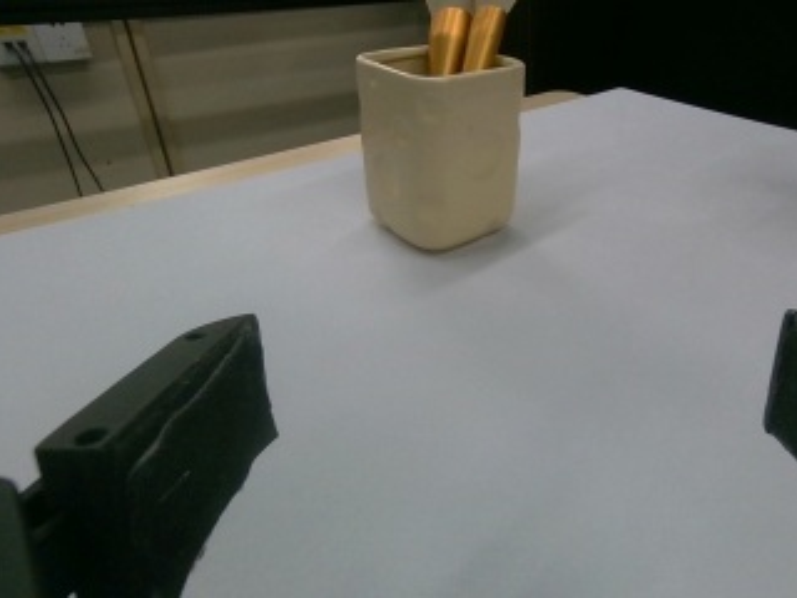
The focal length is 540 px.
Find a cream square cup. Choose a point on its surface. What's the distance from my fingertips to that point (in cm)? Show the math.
Where the fingertips would meet: at (509, 335), depth ≈ 11.4 cm
Cream square cup: at (439, 120), depth ≈ 29.2 cm
Forward = object depth − fingertip depth = 29.2 − 11.4 = 17.8 cm
Right of the fingertips ≈ -2.3 cm
Down from the fingertips ≈ -10.4 cm
Distance = √(forward² + right² + down²) = √(17.8² + (-2.3)² + (-10.4)²) = 20.7 cm
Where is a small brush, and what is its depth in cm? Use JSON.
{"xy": [449, 28], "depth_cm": 33.2}
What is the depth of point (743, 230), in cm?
38.4
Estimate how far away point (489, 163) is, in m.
0.328
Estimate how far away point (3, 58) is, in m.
1.064
